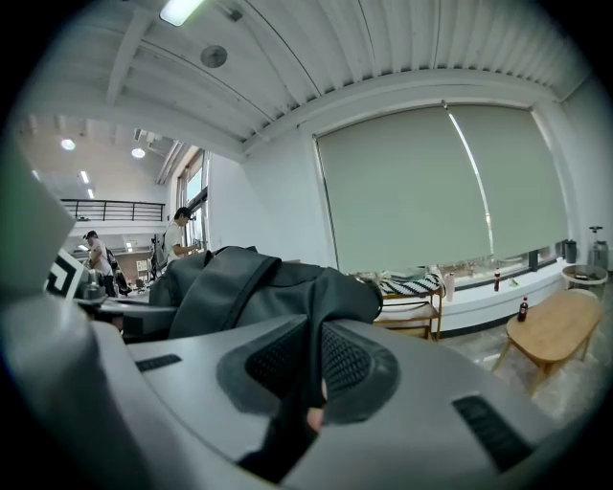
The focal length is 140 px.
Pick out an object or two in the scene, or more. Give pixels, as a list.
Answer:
- backpack (260, 283)

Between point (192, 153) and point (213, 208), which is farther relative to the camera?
point (192, 153)

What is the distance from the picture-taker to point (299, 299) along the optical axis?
113 millimetres

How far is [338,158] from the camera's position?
1591mm

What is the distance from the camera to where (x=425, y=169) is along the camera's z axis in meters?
1.19

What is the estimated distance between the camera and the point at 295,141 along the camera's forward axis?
1.64 m

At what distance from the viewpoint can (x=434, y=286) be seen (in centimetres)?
85.2

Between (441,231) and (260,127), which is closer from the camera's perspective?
(441,231)

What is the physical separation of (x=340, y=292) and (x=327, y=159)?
1.91m

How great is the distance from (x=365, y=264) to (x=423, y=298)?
70.1 centimetres

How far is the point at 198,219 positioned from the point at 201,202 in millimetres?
507

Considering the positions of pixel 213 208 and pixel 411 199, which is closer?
pixel 411 199

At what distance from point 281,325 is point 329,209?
1692mm

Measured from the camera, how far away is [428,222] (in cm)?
123.5

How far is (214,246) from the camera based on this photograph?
8.363 ft

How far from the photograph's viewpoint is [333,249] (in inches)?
66.31

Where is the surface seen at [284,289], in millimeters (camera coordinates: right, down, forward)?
(-23, 39, 122)

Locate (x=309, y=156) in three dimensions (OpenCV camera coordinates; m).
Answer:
(-0.015, -1.043, 1.547)
